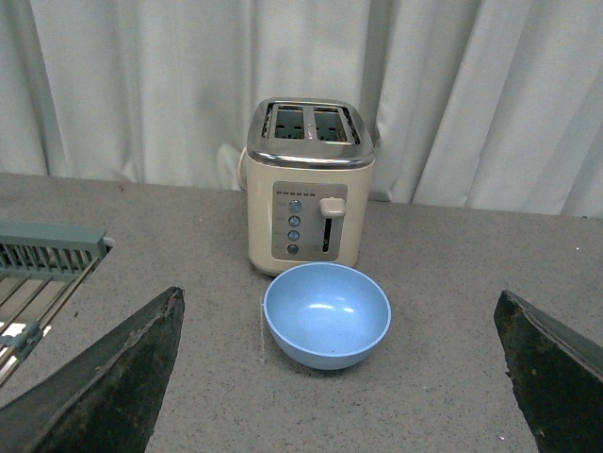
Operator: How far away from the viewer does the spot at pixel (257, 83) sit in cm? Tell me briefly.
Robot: Estimated at 61.5 centimeters.
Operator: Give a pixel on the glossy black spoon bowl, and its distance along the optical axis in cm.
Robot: I can't find the glossy black spoon bowl in this picture.
